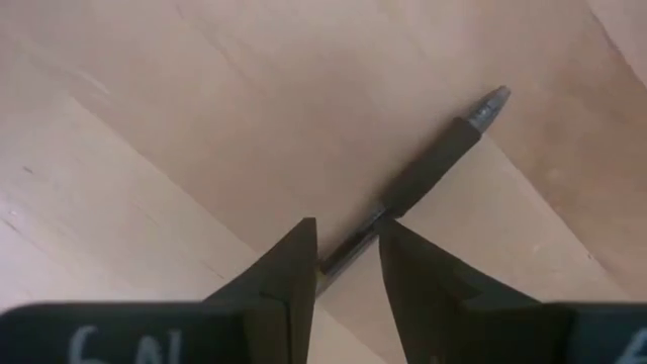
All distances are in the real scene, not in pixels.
The spot at pixel [199, 280] to the spot at pixel [530, 156], how far? Tell me briefly.

133 millimetres

Which sits further from the lens, the spot at pixel [199, 280] or the spot at pixel [56, 34]? Tell me briefly.

The spot at pixel [199, 280] is further away.

From the lone black pen at [420, 184], how far is the spot at pixel [56, 34]? Tell me briefly.

131 millimetres

What's the distance to the lone black pen at [420, 184] from the camera position? Tell me briefly.

Looks like 117 millimetres.

